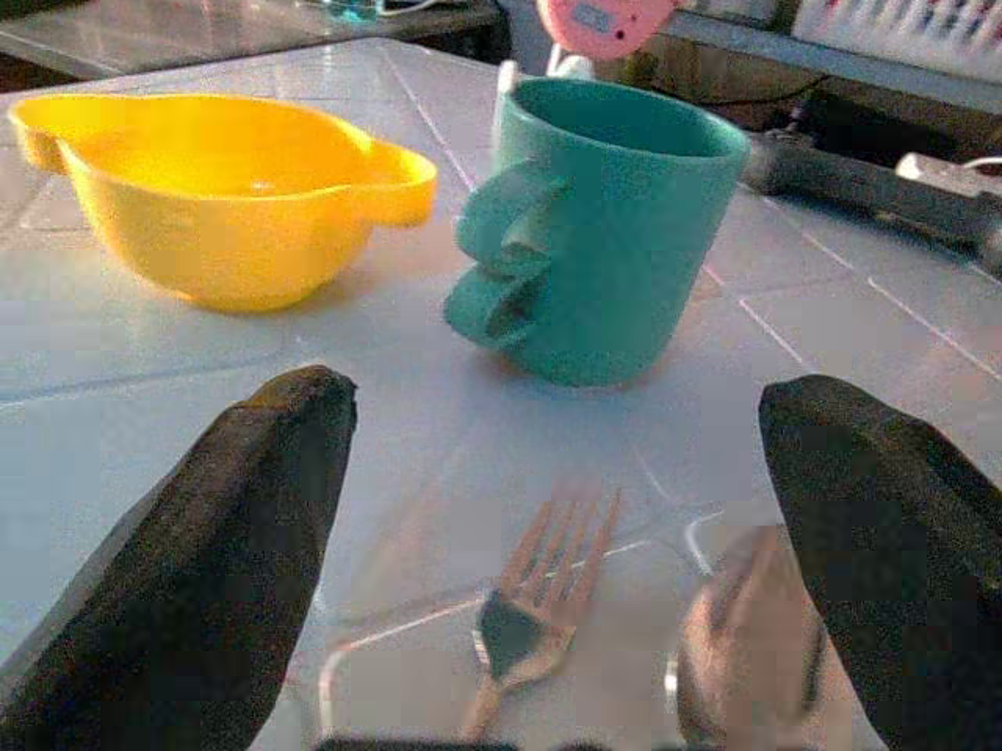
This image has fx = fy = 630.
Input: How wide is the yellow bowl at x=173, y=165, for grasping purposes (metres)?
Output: 0.112 m
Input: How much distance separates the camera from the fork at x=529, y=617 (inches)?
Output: 6.0 in
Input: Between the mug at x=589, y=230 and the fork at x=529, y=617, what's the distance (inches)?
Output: 4.1 in
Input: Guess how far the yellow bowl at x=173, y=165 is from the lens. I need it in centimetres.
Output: 25.6 cm
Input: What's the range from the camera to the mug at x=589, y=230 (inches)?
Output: 7.0 in
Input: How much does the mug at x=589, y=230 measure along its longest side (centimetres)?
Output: 10.8 cm
